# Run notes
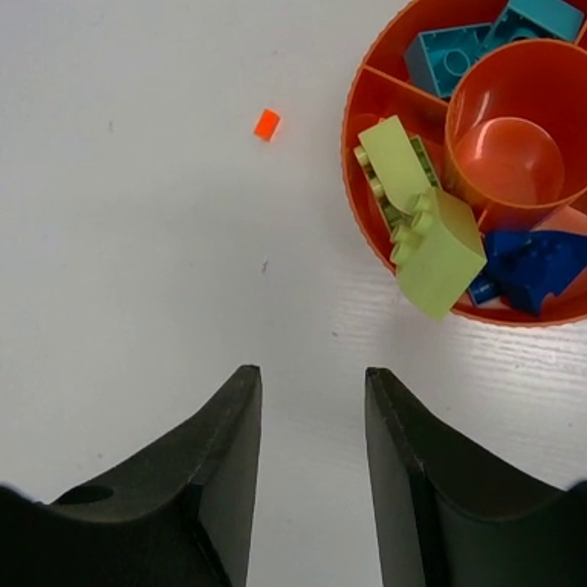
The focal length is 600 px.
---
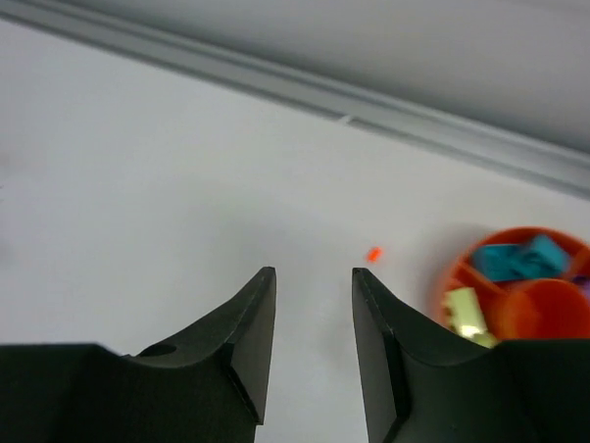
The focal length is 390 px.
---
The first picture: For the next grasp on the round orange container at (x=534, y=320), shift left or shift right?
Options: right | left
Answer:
right
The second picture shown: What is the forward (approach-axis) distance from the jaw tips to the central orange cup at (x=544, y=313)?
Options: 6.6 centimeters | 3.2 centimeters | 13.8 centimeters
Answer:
6.6 centimeters
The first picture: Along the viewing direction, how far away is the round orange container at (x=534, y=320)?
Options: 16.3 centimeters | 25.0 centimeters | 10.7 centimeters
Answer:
25.0 centimeters
